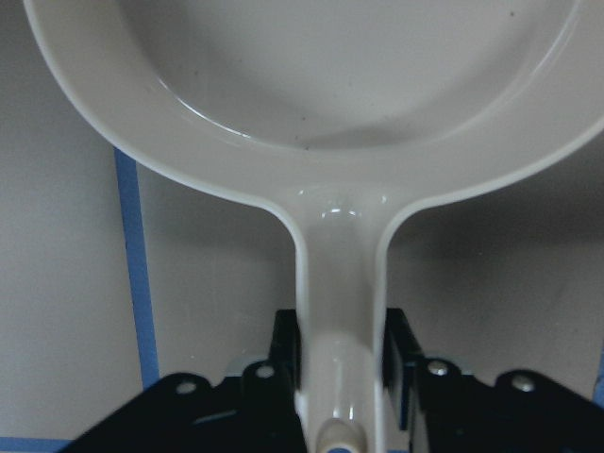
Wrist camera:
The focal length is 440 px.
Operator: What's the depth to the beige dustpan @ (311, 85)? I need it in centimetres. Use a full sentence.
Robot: The distance between the lens and the beige dustpan @ (311, 85) is 19.0 cm.
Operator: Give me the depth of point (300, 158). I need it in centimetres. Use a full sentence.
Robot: The z-distance from the camera to point (300, 158) is 18.8 cm.
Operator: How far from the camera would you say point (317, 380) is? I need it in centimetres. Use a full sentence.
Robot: In this image, the depth of point (317, 380) is roughly 14.8 cm.
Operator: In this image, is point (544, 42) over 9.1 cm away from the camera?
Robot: Yep.
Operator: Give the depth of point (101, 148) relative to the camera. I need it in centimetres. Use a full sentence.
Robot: From the lens, point (101, 148) is about 20.6 cm away.
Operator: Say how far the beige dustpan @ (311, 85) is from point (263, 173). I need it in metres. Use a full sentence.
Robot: Measured point to point, the beige dustpan @ (311, 85) and point (263, 173) are 0.049 m apart.
